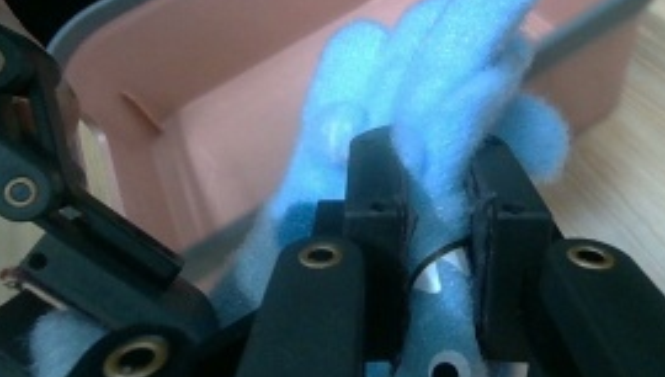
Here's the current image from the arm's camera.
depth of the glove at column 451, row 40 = 0.09 meters
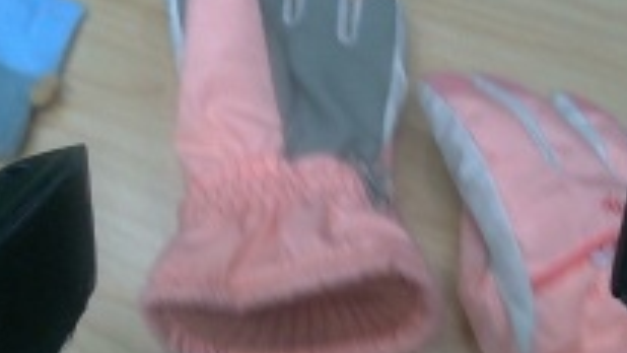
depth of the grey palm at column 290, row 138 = 0.25 meters
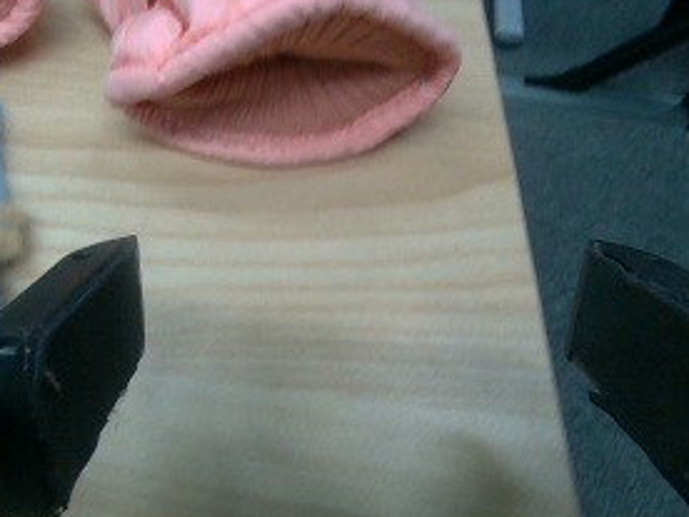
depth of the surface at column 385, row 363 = 0.13 meters
